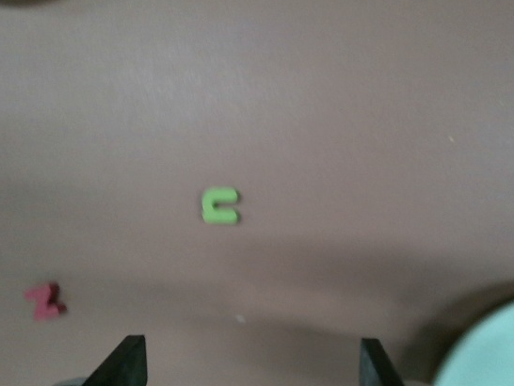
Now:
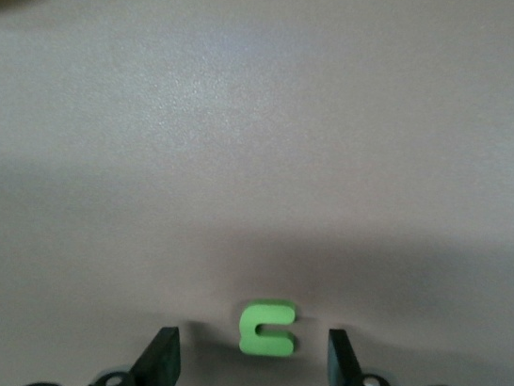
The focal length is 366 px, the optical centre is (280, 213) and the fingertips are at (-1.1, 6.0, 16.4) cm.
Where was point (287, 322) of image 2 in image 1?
[232, 199]
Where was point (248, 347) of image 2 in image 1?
[207, 216]
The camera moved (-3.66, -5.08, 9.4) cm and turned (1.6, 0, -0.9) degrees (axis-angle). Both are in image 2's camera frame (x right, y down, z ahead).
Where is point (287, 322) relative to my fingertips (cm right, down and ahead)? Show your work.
In image 1: (232, 199)
Lens distortion: small
With the camera's turn undone = (232, 199) rotated by (-1.6, 0, 0.9) degrees = (232, 208)
Shift in y = 208 − 322 = -114 px
Pixels from centre = 208 − 213 = -5 px
Depth = (focal length × move down − pixels from centre × move ahead) ÷ shift = (366 × (-5.08) − (-5) × 9.4) ÷ (-114) = (-1859.28 − (-47)) ÷ (-114) = -1812.28 ÷ (-114) = 15.9 cm
Right of the camera = (x − centre x) × depth ÷ focal length = (287 − 280) × 15.9 ÷ 366 = 0.3 cm
Down from the camera = (y − centre y) × depth ÷ focal length = (322 − 213) × 15.9 ÷ 366 = 4.7 cm
Offset = (right, down, depth) − fingertips = (0.3, 4.7, 15.9) − (-1.1, 6.0, 16.4) = (1.4, -1.3, -0.5) cm
Between the fingers? maybe
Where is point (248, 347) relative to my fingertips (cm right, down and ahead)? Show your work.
In image 1: (207, 216)
Lens distortion: small
With the camera's turn undone = (207, 216) rotated by (-1.6, 0, 0.9) degrees = (207, 225)
Shift in y = 225 − 347 = -122 px
Pixels from centre = 225 − 213 = 12 px
Depth = (focal length × move down − pixels from centre × move ahead) ÷ shift = (366 × (-5.08) − 12 × 9.4) ÷ (-122) = (-1859.28 − 112.8) ÷ (-122) = -1972.08 ÷ (-122) = 16.2 cm
Right of the camera = (x − centre x) × depth ÷ focal length = (248 − 280) × 16.2 ÷ 366 = -1.4 cm
Down from the camera = (y − centre y) × depth ÷ focal length = (347 − 213) × 16.2 ÷ 366 = 5.9 cm
Offset = (right, down, depth) − fingertips = (-1.4, 5.9, 16.2) − (-1.1, 6.0, 16.4) = (-0.3, -0.1, -0.2) cm
Between the fingers? yes
